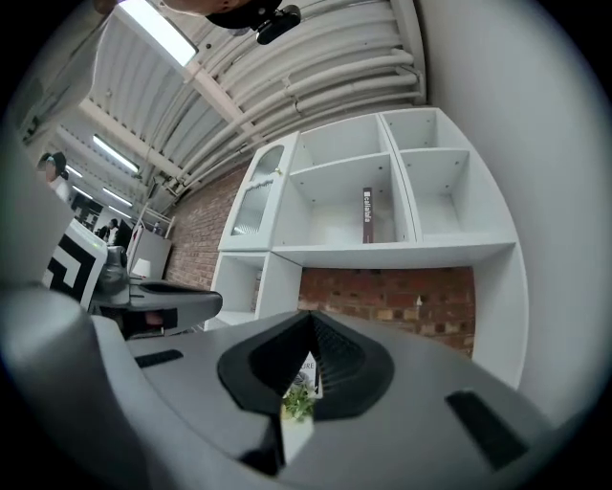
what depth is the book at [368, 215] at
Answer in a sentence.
That's 16.9 inches.
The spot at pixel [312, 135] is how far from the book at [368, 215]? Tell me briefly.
21.3 inches
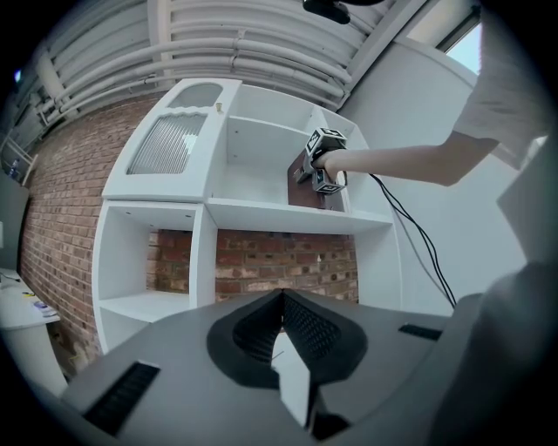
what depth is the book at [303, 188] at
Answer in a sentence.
That's 16.3 inches.
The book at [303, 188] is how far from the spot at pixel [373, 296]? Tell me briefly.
24.2 inches
